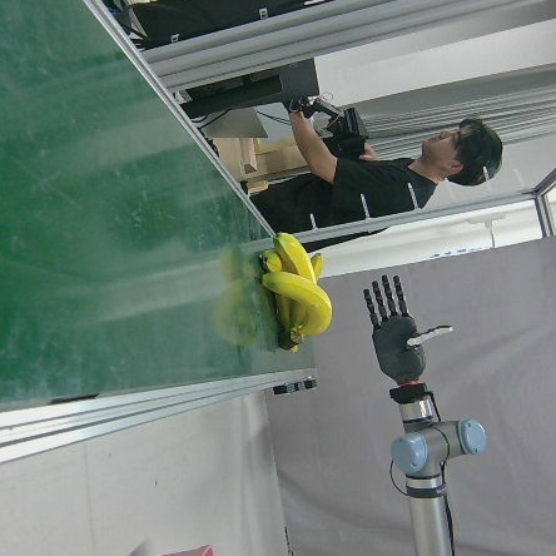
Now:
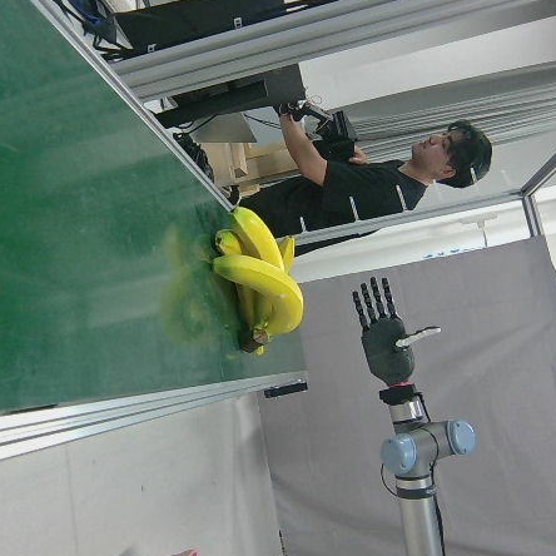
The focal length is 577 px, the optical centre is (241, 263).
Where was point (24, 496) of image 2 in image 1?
[42, 489]
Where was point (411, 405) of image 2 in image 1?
[421, 403]
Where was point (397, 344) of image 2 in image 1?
[408, 343]
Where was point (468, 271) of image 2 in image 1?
[479, 270]
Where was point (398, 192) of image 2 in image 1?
[410, 189]
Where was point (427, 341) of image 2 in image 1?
[438, 340]
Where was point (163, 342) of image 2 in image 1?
[189, 335]
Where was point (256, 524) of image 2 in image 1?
[263, 520]
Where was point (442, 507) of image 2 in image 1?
[452, 507]
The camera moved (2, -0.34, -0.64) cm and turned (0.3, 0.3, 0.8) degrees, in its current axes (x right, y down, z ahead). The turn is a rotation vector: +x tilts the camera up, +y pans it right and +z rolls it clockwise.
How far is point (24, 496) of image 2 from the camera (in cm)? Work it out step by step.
Same point in image 1: (42, 489)
Lens distortion: small
Corrected for the turn = (42, 489) rotated by (-0.3, -0.3, -0.8) degrees = (41, 496)
Shift in x = 41 - 24 = 17 px
Pixels from centre = 41 - 241 = -200 px
Depth = (focal length * move right - pixels from centre * move ahead) / shift = (577 * 2 - (-200) * (-0.64)) / 17 = (1154 - 128) / 17 = 1026 / 17 = 60.4 cm
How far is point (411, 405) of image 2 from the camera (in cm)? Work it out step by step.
Same point in image 1: (421, 403)
Lens distortion: small
Corrected for the turn = (421, 403) rotated by (-0.3, -0.3, -0.8) degrees = (420, 403)
Shift in x = 420 - 411 = 9 px, too small to triangulate
Depth: about 127.4 cm
